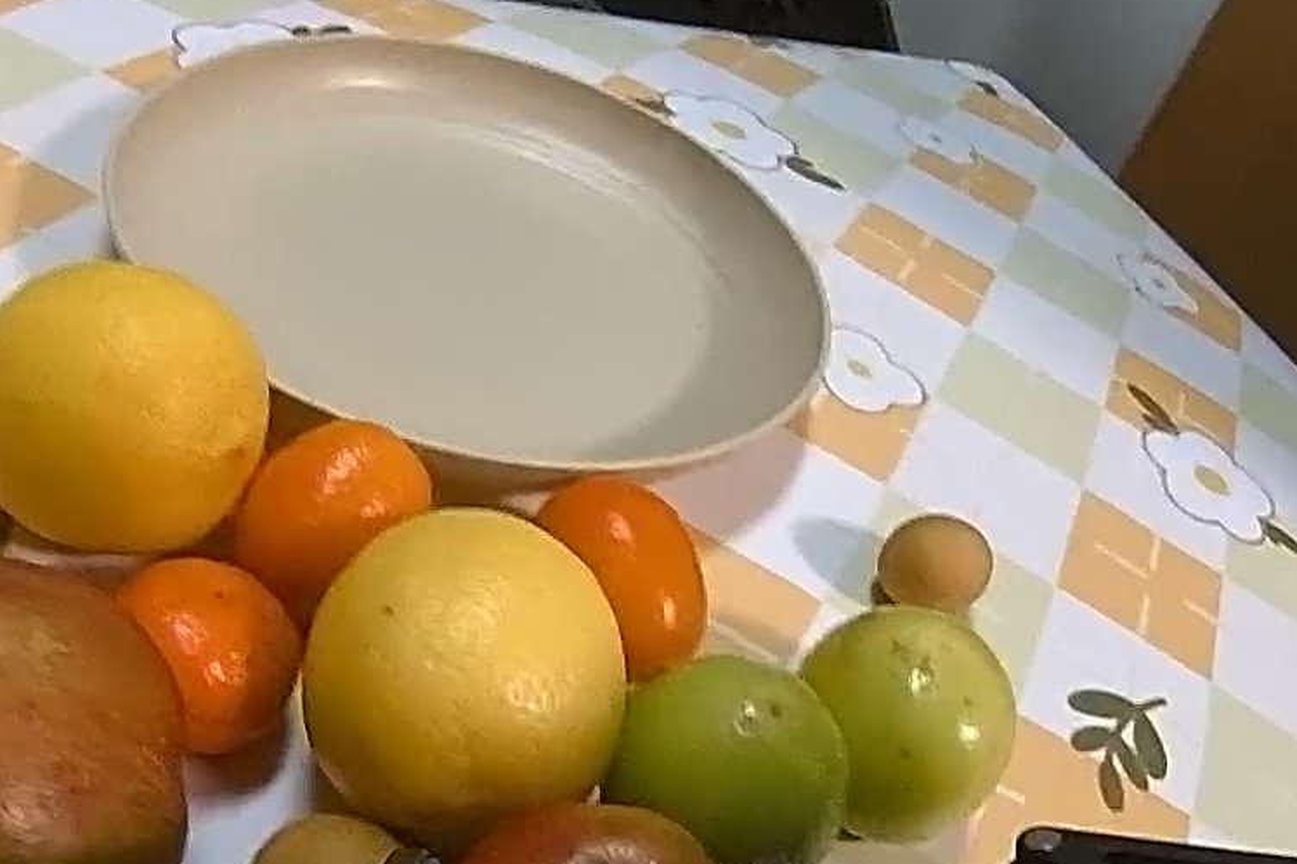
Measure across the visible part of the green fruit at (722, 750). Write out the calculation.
Physical span: about 4.3 cm
Edge pixels: (630, 696), (837, 819)
Span in pixels = sqrt((837 - 630)^2 + (819 - 696)^2) = 241 px
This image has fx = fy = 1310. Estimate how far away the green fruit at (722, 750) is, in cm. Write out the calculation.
Depth = focal length * physical span / span in pixels = 1310 * 4.3 / 241 = 23.4 cm
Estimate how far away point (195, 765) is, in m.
0.228
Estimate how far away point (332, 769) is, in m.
0.205
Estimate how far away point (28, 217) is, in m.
0.314
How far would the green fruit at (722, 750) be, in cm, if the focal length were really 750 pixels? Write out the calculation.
Depth = focal length * physical span / span in pixels = 750 * 4.3 / 241 = 13.4 cm
